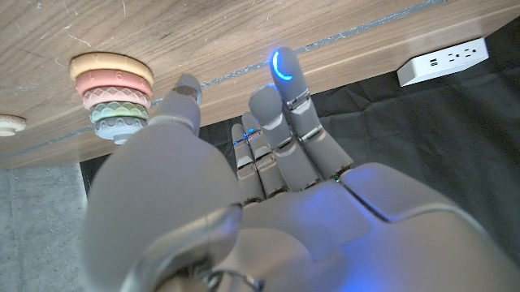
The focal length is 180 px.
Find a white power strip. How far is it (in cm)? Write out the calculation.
Pixel: (456, 57)
Endpoints: (438, 50), (445, 74)
Apparent size = sqrt((445 - 438)^2 + (74 - 50)^2) = 25 px
Physical size: about 5.6 cm
Distance from the camera = focal length * physical size / apparent size = 180 * 5.6 / 25 = 40.3 cm
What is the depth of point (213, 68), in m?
0.30
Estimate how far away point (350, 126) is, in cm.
51.6
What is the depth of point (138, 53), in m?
0.23
